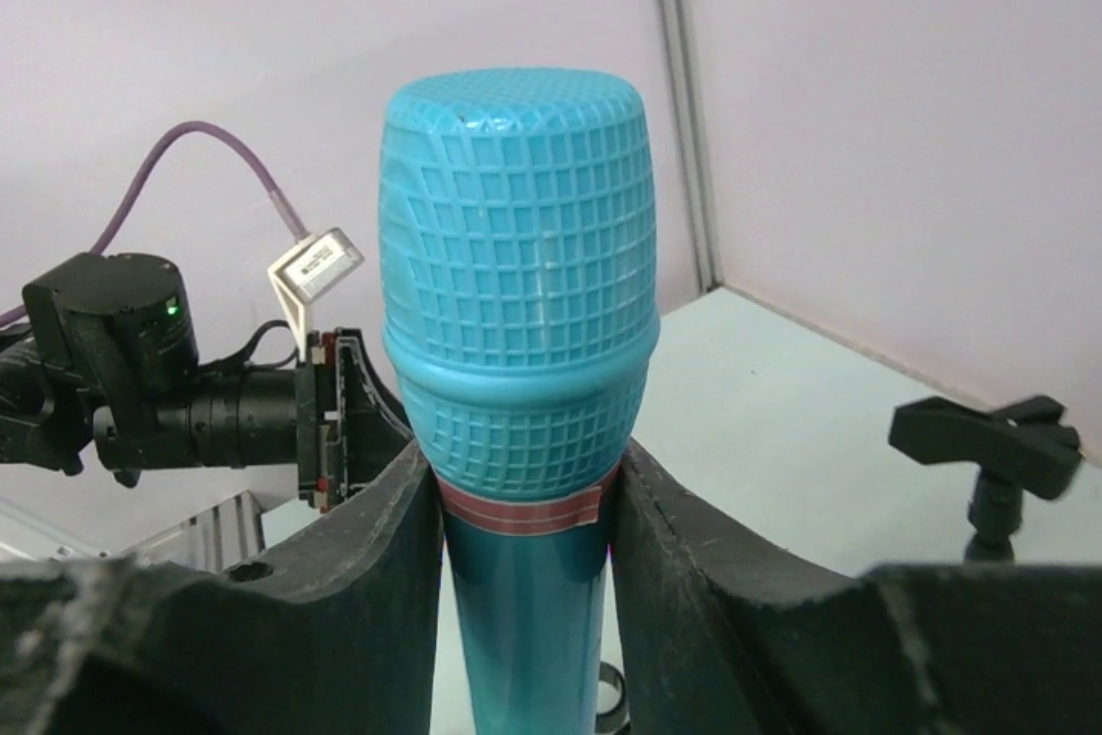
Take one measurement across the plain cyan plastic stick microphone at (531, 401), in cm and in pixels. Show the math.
Real span ≈ 3.7 cm
Edge pixels: (406, 407), (640, 397)
Span in the image = √((640 − 406)² + (407 − 397)²) = 234 px
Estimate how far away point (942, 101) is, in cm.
57.7
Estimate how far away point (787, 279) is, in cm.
86.7
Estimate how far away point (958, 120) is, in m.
0.571
